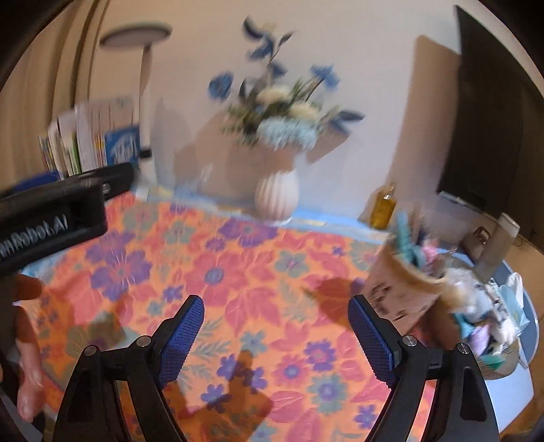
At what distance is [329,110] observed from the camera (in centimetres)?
38.1

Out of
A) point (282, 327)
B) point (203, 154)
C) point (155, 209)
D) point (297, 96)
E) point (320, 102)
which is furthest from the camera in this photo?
point (203, 154)

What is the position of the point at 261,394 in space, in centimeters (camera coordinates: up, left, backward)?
(-15.8, 1.3, -17.2)

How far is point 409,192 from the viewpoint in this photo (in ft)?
1.502

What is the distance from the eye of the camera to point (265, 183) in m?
0.397

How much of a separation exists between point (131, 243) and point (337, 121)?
0.488 meters

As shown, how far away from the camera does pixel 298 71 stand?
0.340 meters

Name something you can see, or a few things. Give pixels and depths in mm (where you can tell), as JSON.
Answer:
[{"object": "cup", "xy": [404, 289], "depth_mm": 181}, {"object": "basket", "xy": [499, 363]}, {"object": "soft toys", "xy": [482, 312]}]

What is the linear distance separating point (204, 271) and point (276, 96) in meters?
0.313

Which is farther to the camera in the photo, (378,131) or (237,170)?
(237,170)

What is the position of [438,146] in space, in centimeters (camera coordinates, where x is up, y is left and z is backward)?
(23.8, -41.5, -36.8)

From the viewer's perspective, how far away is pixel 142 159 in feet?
1.402

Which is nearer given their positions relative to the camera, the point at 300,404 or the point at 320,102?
the point at 300,404

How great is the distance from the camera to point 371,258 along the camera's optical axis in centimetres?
37.7

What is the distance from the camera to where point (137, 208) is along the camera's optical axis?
1.335 feet

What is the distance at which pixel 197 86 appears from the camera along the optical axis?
0.378 metres

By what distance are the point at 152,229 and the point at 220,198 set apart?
0.699 feet

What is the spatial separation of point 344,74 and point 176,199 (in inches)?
19.05
